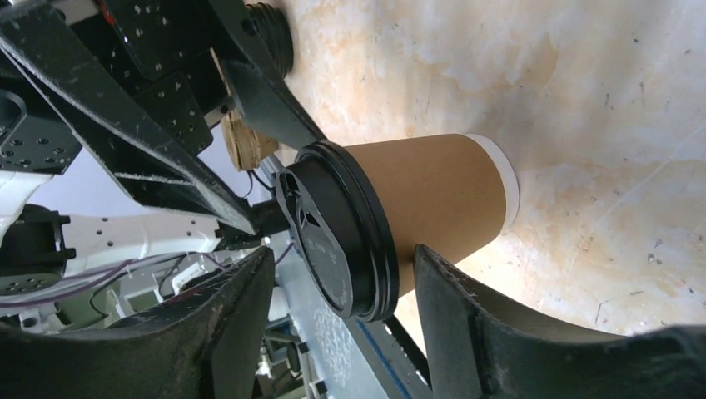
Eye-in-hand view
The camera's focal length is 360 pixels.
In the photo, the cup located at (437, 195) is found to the right of the gripper.
